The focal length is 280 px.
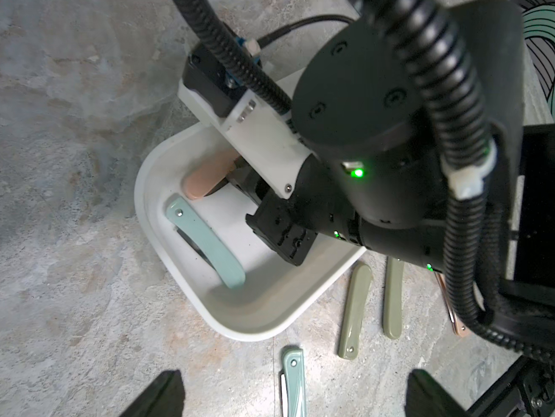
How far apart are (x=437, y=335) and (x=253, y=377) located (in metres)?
0.24

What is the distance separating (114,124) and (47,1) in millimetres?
114

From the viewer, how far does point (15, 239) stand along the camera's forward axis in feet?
0.76

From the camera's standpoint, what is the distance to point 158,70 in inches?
11.48

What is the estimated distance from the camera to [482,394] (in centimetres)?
36.2

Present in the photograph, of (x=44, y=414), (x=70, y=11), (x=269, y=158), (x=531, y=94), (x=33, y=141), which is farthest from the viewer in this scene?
(x=531, y=94)

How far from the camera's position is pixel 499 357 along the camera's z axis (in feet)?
1.25

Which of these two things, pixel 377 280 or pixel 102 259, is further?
pixel 377 280

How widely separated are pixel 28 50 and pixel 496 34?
1.096ft

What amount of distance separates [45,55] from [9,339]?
219mm

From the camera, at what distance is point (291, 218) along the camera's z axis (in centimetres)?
21.5

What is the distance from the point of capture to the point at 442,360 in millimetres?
347

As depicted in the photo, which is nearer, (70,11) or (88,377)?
(88,377)

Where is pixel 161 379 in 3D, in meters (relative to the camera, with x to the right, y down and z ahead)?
(-0.035, 0.049, 0.087)

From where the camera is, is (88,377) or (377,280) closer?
(88,377)

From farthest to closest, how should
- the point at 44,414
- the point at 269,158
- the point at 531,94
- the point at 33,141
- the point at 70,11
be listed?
the point at 531,94 > the point at 70,11 > the point at 33,141 > the point at 44,414 > the point at 269,158

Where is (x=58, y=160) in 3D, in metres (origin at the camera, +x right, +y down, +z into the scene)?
(-0.182, -0.037, 0.250)

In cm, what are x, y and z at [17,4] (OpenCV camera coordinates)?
(-22.1, -16.2, 26.1)

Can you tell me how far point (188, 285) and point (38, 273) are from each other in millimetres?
126

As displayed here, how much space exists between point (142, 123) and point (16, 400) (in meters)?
0.23

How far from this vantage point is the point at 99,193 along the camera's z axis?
0.837 ft

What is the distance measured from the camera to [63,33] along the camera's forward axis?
10.59 inches

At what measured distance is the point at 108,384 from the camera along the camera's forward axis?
0.23m
